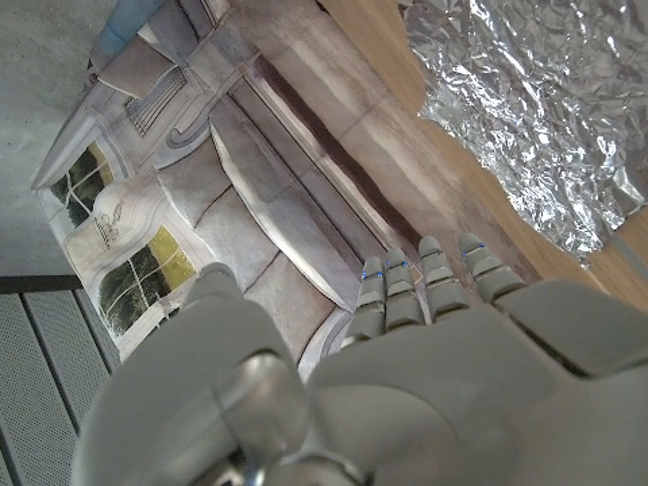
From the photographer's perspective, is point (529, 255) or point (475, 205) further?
point (475, 205)

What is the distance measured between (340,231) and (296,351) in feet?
0.83

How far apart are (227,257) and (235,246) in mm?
35

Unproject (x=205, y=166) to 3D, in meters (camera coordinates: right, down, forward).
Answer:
(-0.282, -0.169, 0.756)

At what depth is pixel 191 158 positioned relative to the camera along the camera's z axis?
2.560ft

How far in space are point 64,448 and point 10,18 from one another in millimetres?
1228

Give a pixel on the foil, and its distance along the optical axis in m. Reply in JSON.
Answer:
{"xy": [569, 123], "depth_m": 0.236}

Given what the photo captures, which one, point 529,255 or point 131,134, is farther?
point 131,134

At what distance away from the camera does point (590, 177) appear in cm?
23.6

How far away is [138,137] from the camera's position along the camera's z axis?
2.814 feet

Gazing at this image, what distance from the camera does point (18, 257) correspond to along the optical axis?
4.355 ft

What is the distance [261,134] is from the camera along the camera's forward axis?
727 mm

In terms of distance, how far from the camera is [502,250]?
1.745 ft

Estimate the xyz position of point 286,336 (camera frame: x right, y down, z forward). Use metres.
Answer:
(-0.077, 0.186, 0.648)

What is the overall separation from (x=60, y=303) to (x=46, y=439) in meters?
0.55

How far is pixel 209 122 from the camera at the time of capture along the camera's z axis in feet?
2.54

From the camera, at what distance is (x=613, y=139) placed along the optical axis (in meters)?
0.20

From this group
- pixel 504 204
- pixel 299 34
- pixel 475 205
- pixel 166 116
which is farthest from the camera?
pixel 166 116
